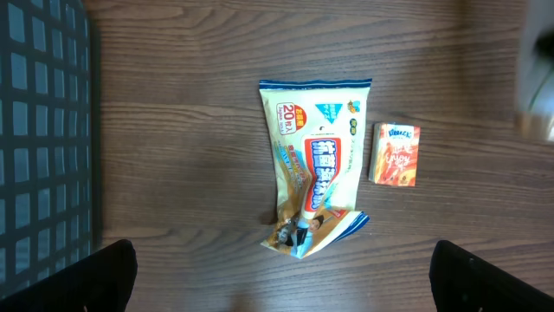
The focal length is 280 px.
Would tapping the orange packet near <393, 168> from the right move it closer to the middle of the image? yes
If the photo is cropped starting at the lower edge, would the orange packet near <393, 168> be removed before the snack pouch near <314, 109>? yes
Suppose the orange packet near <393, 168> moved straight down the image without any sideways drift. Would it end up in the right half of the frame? yes
